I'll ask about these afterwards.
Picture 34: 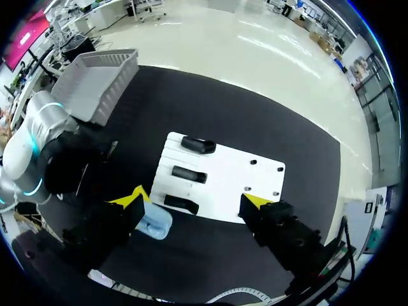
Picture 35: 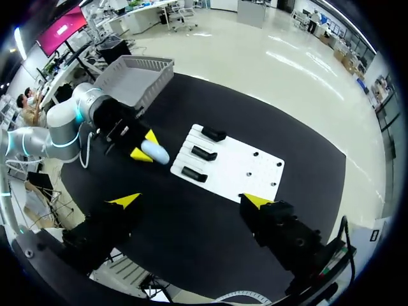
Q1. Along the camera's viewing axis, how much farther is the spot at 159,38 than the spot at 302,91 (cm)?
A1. Roughly 75.2 cm.

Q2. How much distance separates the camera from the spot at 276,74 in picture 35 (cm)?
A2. 146.1 cm or so.

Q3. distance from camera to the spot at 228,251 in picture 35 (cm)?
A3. Roughly 27.3 cm from the viewpoint.

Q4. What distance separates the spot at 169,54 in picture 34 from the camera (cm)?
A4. Around 36.6 cm.

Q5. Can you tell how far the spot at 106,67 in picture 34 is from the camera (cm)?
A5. Roughly 35.0 cm.

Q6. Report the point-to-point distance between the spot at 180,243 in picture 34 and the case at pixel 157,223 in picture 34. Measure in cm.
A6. Just about 16.8 cm.

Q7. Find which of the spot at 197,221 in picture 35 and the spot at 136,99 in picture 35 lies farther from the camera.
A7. The spot at 136,99 in picture 35 is the farther one.

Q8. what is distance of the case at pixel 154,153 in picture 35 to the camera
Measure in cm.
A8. Maybe 23.6 cm.

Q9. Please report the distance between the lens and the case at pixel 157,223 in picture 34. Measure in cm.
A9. Somewhere near 12.8 cm.

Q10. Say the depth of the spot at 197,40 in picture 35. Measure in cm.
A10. 188.4 cm, roughly.

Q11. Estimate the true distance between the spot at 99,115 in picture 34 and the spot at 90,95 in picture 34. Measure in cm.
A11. I'd say 17.1 cm.

